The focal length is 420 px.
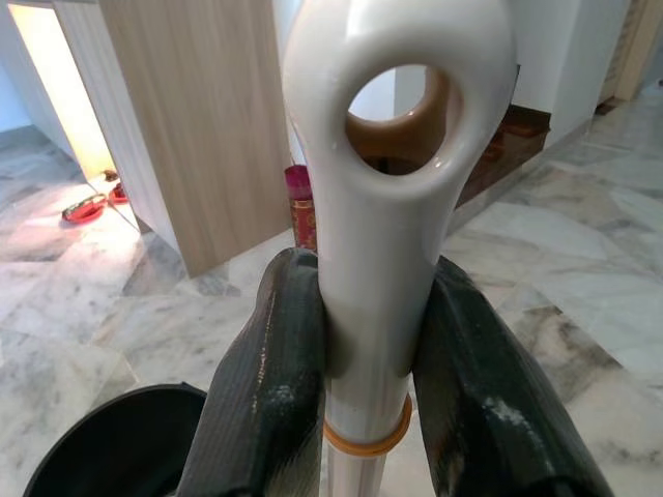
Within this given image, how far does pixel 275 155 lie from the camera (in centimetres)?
129.3

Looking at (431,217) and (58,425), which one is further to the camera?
(58,425)

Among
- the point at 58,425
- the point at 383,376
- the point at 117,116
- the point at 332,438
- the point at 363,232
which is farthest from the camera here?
the point at 117,116

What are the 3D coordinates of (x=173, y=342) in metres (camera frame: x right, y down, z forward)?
(-0.414, 0.243, 1.066)

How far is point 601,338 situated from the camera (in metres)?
1.007

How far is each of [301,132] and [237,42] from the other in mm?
1151

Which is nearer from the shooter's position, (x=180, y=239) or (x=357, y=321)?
(x=357, y=321)

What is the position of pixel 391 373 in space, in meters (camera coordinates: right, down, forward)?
(0.011, 0.025, 0.083)

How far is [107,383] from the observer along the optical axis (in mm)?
977

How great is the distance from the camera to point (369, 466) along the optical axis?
11.9cm

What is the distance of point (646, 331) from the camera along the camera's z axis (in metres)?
1.014

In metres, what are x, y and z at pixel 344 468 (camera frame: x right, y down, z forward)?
(0.002, 0.063, 0.119)

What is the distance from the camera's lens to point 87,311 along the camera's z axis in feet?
3.850

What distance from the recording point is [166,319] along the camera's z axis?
3.718 feet

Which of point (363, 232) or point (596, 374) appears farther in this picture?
point (596, 374)

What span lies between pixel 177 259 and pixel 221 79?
0.581m

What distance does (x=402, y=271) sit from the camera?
0.068 meters

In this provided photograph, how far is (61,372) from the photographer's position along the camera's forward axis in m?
1.009

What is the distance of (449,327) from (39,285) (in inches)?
60.04

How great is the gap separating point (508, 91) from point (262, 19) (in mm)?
1191

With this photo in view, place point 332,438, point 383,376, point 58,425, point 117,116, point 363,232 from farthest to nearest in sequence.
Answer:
point 117,116 → point 58,425 → point 332,438 → point 383,376 → point 363,232

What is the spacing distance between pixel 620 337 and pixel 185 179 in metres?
1.149

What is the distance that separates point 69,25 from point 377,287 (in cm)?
129.5
